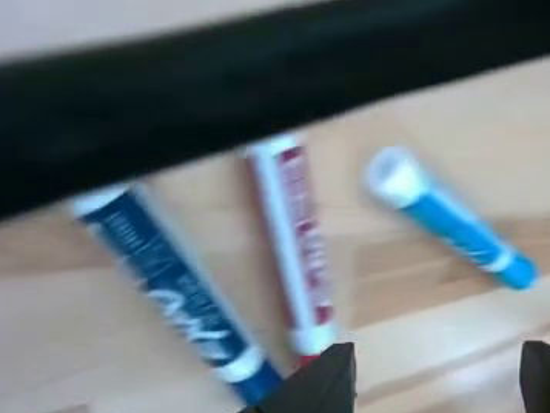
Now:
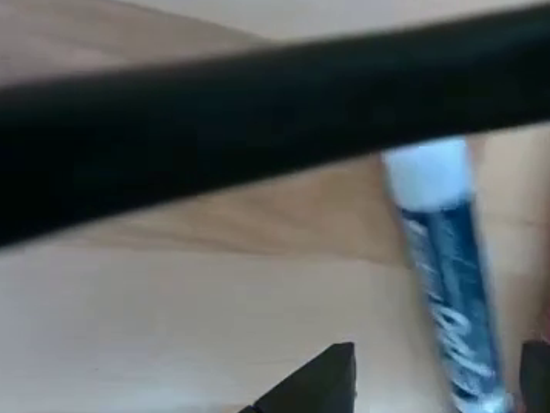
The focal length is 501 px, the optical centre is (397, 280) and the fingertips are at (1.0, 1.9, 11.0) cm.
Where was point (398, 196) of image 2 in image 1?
[74, 209]
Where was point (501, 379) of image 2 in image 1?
[243, 339]
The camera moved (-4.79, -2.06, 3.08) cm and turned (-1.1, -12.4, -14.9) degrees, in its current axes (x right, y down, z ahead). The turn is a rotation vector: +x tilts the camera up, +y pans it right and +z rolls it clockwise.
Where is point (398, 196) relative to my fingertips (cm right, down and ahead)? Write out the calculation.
In image 1: (74, 209)
Lens distortion: small
Corrected for the turn = (74, 209) rotated by (1.1, 12.4, 14.9) degrees = (235, 147)
Shift in x = 235 - 398 = -163 px
Pixels from centre = 235 - 397 = -162 px
Depth = (focal length × move right - pixels from centre × move ahead) / shift = (501 × (-4.79) - (-162) × 3.08) / (-163) = (-2399.79 - (-498.96)) / (-163) = -1900.83 / (-163) = 11.7 cm
Right of the camera = (x - centre x) × depth / focal length = (398 - 397) × 11.7 / 501 = 0.0 cm
Down from the camera = (y - centre y) × depth / focal length = (196 - 280) × 11.7 / 501 = -2.0 cm
From the fingertips = (right, down, depth) - fingertips = (0.0, -2.0, 11.7) - (1.0, 1.9, 11.0) = (-1.0, -3.9, 0.7) cm
Would closing now pinch that exact spot? no
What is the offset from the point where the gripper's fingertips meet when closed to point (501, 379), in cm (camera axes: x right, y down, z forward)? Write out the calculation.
In image 1: (243, 339)
Lens distortion: small
Corrected for the turn = (243, 339) rotated by (1.1, 12.4, 14.9) degrees = (347, 301)
Shift in x = 347 - 501 = -154 px
Pixels from centre = 347 - 397 = -50 px
Depth = (focal length × move right - pixels from centre × move ahead) / shift = (501 × (-4.79) - (-50) × 3.08) / (-154) = (-2399.79 - (-154)) / (-154) = -2245.79 / (-154) = 14.6 cm
Right of the camera = (x - centre x) × depth / focal length = (501 - 397) × 14.6 / 501 = 3.0 cm
Down from the camera = (y - centre y) × depth / focal length = (379 - 280) × 14.6 / 501 = 2.9 cm
From the fingertips = (right, down, depth) - fingertips = (3.0, 2.9, 14.6) - (1.0, 1.9, 11.0) = (2.0, 1.0, 3.6) cm
Would closing now pinch that exact spot? no
